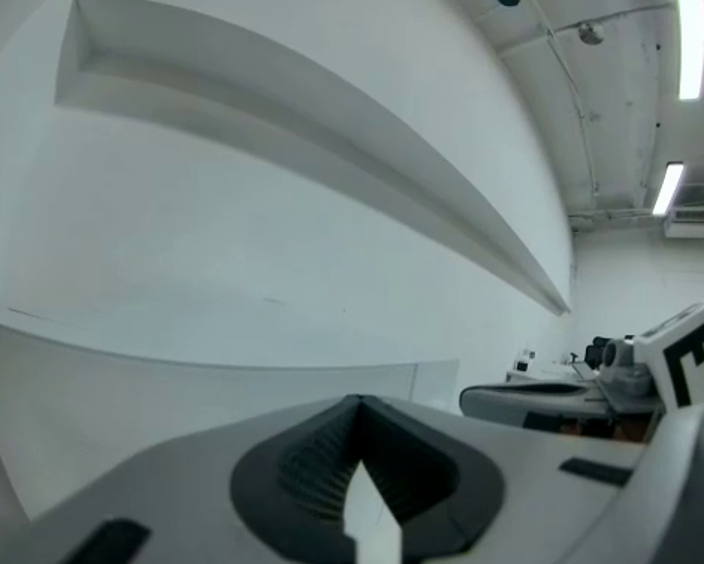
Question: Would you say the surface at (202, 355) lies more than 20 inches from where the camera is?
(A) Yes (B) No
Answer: B

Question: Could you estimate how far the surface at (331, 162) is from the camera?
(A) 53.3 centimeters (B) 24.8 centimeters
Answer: A

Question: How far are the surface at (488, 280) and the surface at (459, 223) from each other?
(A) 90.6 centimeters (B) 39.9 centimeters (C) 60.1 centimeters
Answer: B

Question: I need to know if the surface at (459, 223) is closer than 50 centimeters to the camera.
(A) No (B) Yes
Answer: A

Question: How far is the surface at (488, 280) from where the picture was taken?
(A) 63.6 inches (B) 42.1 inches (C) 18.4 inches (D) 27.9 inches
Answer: B

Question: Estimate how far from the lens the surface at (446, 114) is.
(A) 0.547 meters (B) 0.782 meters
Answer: A

